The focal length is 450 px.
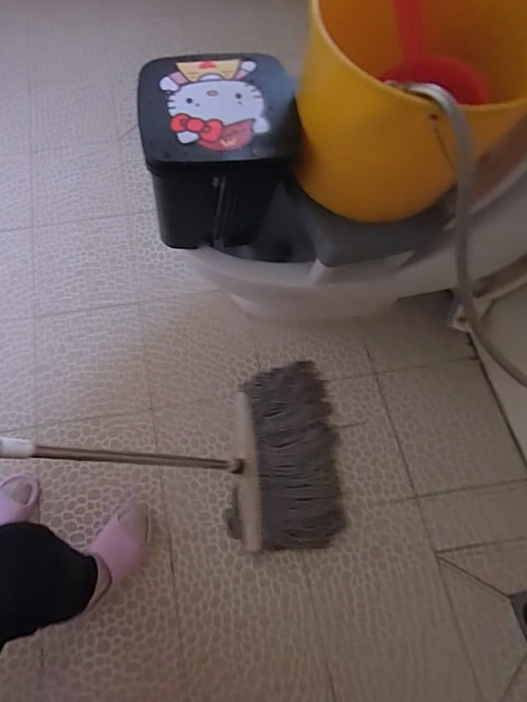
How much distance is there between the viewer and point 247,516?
117.3cm

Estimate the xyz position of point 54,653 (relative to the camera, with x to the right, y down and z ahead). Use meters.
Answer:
(-0.483, 0.655, 1.056)

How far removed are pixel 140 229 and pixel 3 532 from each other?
3.116 feet

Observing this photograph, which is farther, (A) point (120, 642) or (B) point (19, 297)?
(B) point (19, 297)

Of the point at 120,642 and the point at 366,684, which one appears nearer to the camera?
the point at 120,642

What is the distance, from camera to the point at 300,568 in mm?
1197

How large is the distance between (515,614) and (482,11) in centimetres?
123.2

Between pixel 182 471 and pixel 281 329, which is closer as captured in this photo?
pixel 182 471

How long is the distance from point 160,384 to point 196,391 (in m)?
0.10

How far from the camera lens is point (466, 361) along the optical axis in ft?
4.58

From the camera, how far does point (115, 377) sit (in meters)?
1.21

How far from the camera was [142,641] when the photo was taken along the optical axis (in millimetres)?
1099

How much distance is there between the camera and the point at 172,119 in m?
0.61

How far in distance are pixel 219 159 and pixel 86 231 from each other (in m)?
0.86

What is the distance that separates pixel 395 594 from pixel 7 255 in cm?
134.7

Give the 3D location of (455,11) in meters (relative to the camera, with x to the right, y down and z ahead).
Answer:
(0.267, -0.490, 0.632)

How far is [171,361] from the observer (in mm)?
1249

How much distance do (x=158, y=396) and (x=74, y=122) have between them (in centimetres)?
101.3

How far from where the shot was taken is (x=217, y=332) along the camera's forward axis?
1288 millimetres

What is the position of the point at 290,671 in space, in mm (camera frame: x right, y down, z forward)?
(28, 668, 1141)

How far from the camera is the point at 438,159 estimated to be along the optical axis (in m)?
0.57
